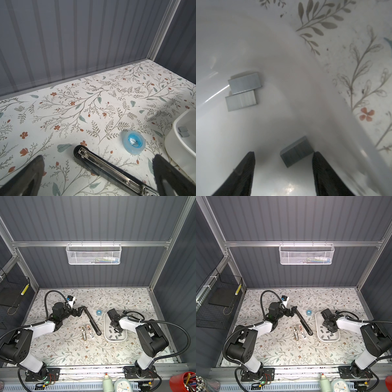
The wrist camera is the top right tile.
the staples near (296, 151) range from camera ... 10 cm
